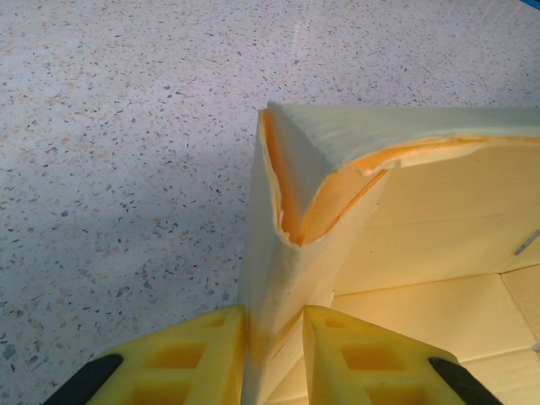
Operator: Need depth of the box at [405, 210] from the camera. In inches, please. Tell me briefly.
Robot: That's 4.6 inches.
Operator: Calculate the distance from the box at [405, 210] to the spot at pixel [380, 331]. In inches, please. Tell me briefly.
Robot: I get 2.2 inches.
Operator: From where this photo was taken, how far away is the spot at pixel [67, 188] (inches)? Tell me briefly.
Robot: It's 6.7 inches away.
